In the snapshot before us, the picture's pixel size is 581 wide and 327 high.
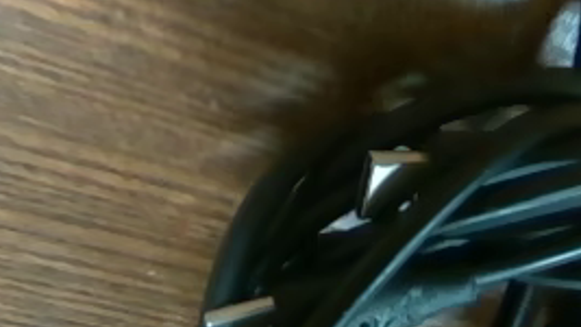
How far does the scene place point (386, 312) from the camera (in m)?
0.094

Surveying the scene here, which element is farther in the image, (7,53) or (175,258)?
(175,258)

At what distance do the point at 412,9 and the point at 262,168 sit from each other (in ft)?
0.096

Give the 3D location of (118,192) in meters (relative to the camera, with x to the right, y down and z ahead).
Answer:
(-0.024, 0.004, 0.096)

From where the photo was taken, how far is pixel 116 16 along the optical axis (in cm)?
8.3

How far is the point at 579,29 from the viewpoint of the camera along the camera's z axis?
100 millimetres

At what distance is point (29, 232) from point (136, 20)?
0.110ft

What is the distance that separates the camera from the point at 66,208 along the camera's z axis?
0.095m

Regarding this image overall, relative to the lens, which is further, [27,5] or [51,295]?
[51,295]

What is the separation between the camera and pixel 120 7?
0.083 m

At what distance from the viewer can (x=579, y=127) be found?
0.311 ft

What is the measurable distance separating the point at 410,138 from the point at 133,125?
3.7 cm

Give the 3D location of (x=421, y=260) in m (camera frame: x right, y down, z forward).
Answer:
(0.017, 0.013, 0.094)

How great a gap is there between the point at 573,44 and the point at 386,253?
43 mm

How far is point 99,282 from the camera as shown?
4.02 inches

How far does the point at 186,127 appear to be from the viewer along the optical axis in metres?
0.093

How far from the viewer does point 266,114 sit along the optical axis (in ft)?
0.312

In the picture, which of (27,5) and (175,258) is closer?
(27,5)

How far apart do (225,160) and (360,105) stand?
2.0 cm

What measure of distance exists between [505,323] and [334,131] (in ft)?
0.146

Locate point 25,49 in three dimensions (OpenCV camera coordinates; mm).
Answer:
(-32, -14, 82)
